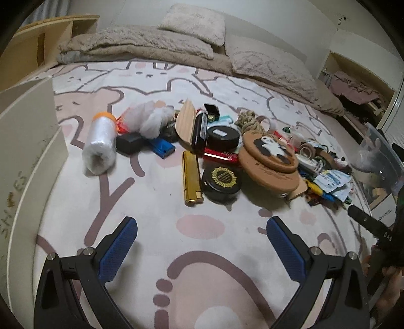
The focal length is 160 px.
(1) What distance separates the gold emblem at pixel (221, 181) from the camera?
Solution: I'd say 17.9 cm.
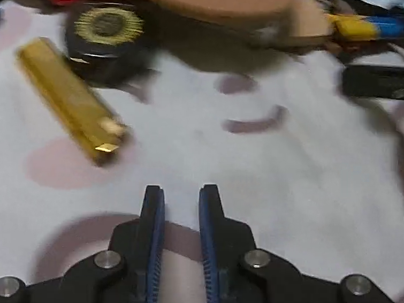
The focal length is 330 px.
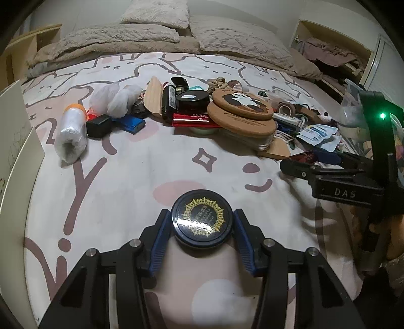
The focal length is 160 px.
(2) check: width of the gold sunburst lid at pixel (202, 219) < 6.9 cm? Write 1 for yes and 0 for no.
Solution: 1
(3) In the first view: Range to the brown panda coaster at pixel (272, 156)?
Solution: Estimated at 19.1 cm.
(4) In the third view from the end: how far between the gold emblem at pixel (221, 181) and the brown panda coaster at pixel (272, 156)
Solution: It's about 7.7 cm.
